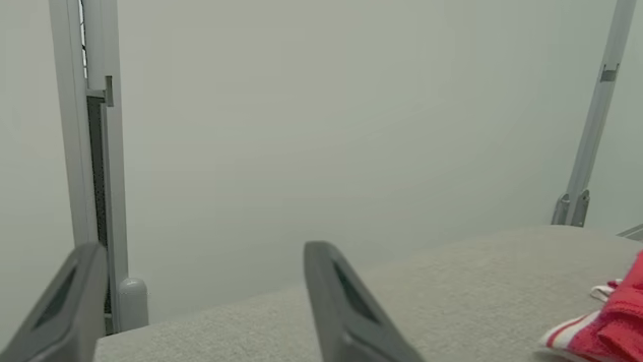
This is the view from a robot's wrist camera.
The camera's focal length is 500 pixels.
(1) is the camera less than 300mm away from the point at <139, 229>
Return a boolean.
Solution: false
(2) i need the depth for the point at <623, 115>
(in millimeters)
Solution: Maybe 1265mm.
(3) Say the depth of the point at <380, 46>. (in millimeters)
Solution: Its depth is about 792mm.
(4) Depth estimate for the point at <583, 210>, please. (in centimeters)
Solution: 125.7cm from the camera.
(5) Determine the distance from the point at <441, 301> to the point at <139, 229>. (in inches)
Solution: ~15.7in
